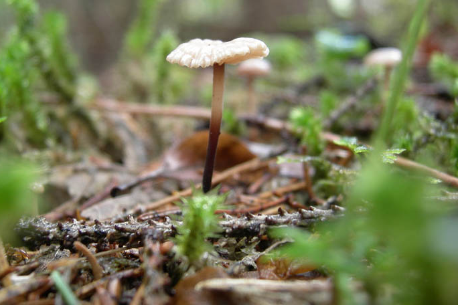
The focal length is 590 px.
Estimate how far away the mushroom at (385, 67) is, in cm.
28.8
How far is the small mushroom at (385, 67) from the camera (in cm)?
28.8
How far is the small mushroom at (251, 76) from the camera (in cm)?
27.0
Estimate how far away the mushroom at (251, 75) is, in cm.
27.0
